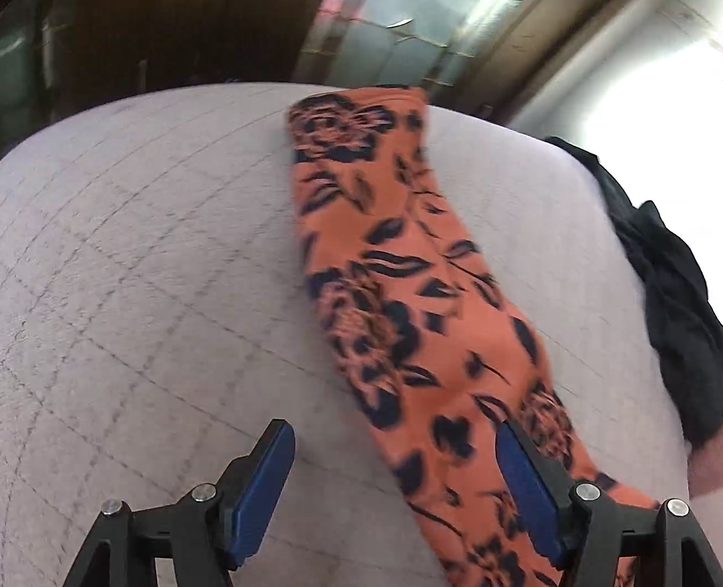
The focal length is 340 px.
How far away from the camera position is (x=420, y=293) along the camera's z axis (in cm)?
17.7

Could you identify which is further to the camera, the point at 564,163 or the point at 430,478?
the point at 564,163

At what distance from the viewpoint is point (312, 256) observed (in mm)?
162

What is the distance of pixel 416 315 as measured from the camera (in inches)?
6.65

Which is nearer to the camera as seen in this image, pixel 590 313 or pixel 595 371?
pixel 595 371

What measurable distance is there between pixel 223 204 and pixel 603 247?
1.415 feet

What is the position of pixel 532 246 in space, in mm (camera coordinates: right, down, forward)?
(154, -47, 280)

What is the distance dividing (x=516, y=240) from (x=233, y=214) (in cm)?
22.5

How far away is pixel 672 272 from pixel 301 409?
19.53 inches

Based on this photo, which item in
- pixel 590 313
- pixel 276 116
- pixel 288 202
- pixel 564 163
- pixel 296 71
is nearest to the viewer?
pixel 288 202

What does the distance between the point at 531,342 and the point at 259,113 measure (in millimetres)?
250

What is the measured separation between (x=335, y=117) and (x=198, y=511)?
8.63 inches

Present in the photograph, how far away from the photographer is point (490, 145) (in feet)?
1.15

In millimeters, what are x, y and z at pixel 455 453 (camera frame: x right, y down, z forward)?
(43, 75, 143)

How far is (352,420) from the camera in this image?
0.462ft

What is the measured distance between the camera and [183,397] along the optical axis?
117 mm

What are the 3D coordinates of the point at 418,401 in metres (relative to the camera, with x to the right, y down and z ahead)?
(0.026, 0.049, 0.150)

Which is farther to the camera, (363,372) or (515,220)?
(515,220)

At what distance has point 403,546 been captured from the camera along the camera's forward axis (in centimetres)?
11.8

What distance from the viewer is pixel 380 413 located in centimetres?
13.8

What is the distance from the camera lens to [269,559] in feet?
0.32

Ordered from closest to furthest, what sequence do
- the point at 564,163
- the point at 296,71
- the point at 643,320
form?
1. the point at 643,320
2. the point at 564,163
3. the point at 296,71

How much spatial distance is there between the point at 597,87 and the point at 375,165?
878 mm
